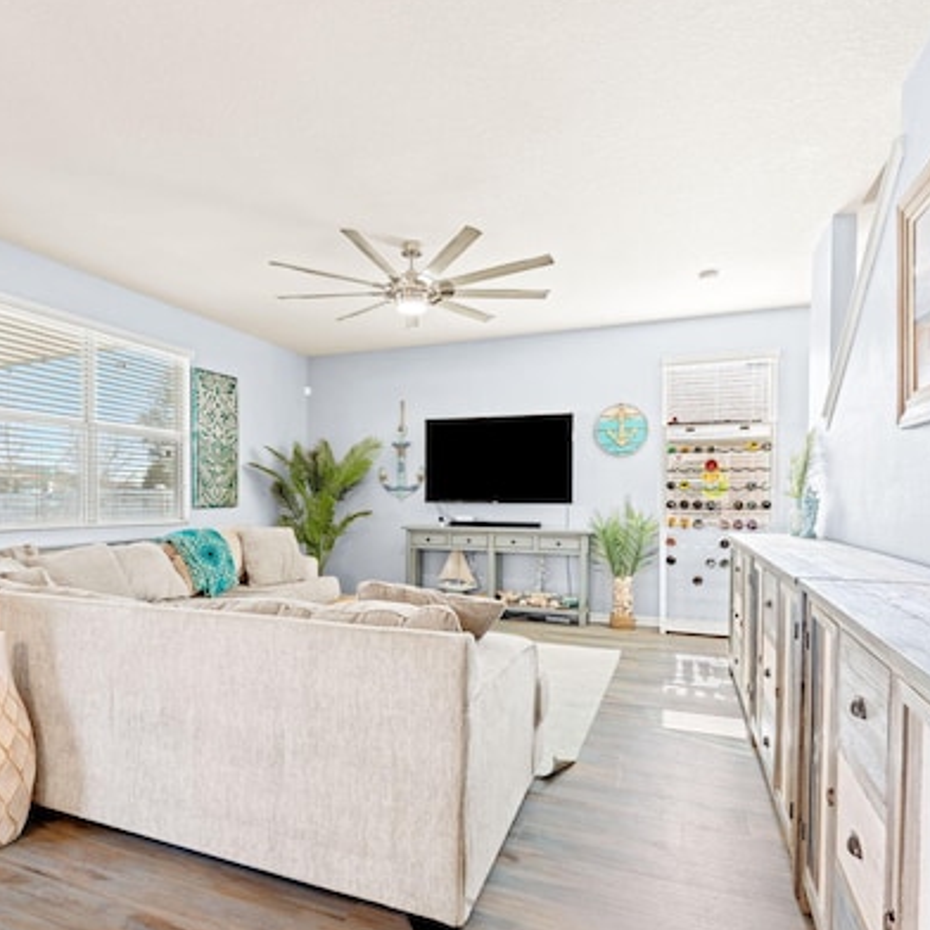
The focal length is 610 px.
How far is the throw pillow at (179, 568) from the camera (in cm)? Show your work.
Endpoints: (164, 540), (195, 595)
Real span: about 43.8 cm
Apparent span = sqrt((195 - 164)^2 + (595 - 540)^2) = 63 px
Distance from the camera = focal length * real span / apparent span = 610 * 43.8 / 63 = 424.1 cm
